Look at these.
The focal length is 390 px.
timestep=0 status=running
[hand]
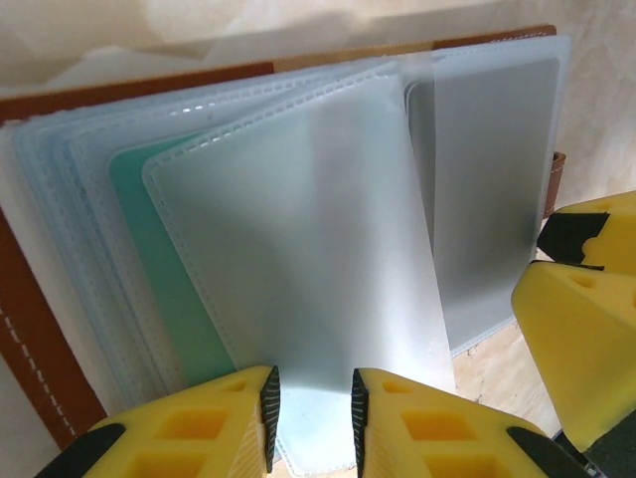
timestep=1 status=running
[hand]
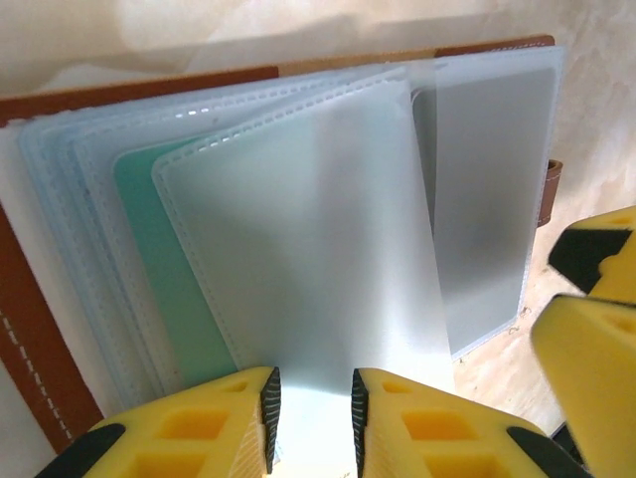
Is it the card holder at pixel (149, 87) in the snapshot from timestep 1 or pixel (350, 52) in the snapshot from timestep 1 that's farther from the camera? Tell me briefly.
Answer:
Pixel (350, 52) in the snapshot from timestep 1, I'd say.
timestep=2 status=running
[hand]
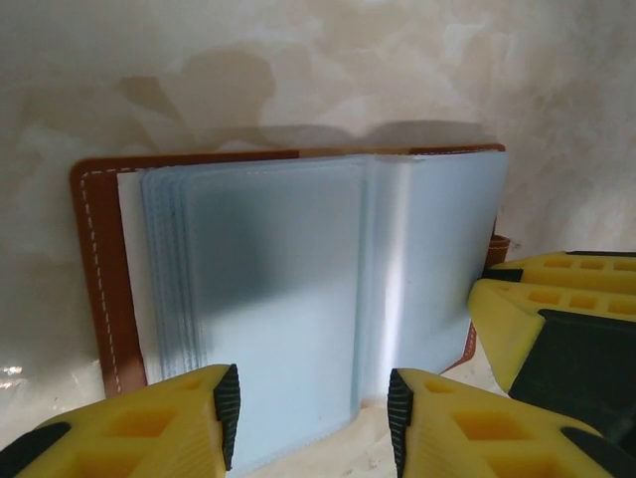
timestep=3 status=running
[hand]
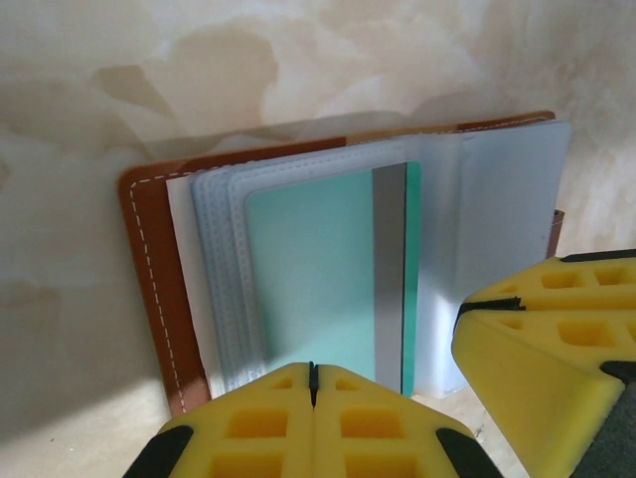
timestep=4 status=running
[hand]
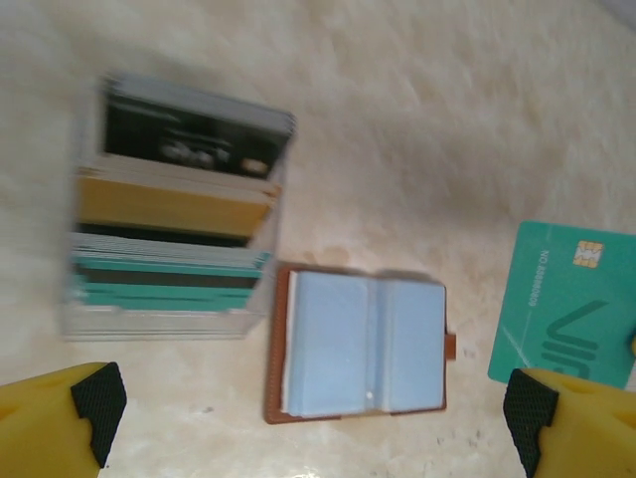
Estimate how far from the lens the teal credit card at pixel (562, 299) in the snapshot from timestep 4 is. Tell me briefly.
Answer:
Looks like 166 millimeters.
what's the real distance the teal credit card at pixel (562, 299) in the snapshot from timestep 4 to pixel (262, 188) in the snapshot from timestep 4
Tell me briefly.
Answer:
Around 147 millimeters, point to point.
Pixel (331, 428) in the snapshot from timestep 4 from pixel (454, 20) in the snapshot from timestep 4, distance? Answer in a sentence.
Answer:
They're about 403 millimeters apart.
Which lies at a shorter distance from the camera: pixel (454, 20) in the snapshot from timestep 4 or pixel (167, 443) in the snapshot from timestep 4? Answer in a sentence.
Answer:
It's pixel (167, 443) in the snapshot from timestep 4.
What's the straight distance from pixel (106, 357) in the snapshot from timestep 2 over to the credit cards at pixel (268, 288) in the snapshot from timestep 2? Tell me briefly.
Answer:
Around 46 millimeters, point to point.
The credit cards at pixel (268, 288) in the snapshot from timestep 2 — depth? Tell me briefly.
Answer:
109 millimeters.
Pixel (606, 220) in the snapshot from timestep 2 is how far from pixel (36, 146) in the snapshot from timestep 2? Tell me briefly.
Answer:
Just about 297 millimeters.
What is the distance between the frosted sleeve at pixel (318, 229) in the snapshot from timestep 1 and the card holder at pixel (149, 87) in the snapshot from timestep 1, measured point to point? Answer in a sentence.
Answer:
They're about 41 millimeters apart.
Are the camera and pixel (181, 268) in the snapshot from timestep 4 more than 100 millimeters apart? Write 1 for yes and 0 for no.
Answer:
1
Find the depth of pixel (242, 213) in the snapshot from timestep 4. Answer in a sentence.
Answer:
Its depth is about 204 millimeters.
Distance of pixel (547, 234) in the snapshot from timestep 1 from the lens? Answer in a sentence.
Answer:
The camera is 176 millimeters from pixel (547, 234) in the snapshot from timestep 1.
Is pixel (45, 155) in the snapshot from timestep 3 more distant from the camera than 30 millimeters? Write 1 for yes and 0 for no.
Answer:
1
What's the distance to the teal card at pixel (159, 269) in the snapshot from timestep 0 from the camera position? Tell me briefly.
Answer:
Estimated at 70 millimeters.
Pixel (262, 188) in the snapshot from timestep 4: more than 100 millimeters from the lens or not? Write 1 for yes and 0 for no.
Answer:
1
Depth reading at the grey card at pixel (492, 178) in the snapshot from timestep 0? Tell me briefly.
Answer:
Depth: 110 millimeters.
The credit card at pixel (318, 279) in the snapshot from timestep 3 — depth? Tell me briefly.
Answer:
Maybe 102 millimeters.
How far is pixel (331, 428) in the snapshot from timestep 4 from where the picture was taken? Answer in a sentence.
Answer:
Its depth is about 276 millimeters.
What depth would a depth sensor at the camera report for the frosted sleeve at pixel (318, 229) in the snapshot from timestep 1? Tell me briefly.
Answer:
Depth: 81 millimeters.
